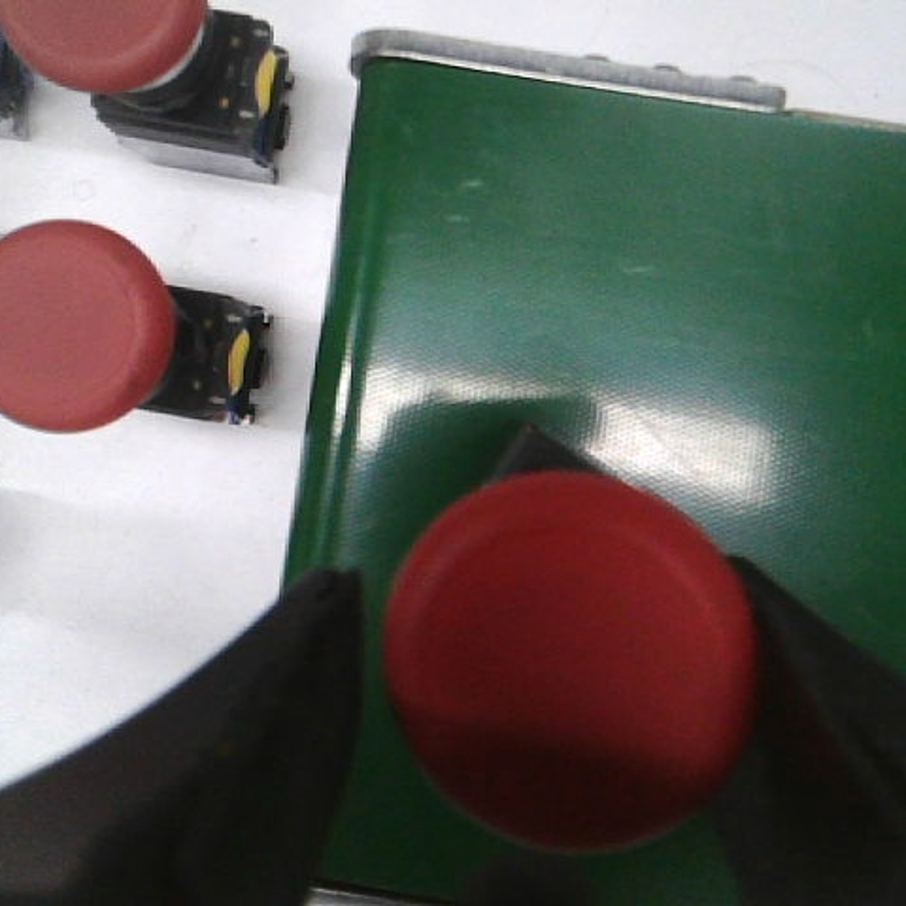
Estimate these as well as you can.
Question: The red button located at <572, 627>: how wide (metres)?
Answer: 0.039 metres

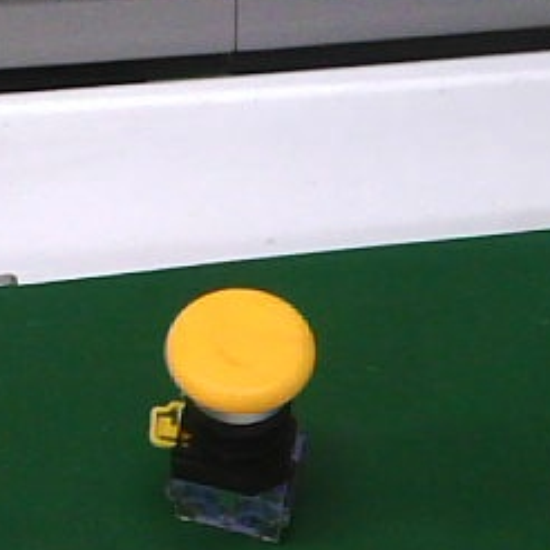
Question: The yellow button located at <240, 349>: how wide (metres)?
Answer: 0.038 metres

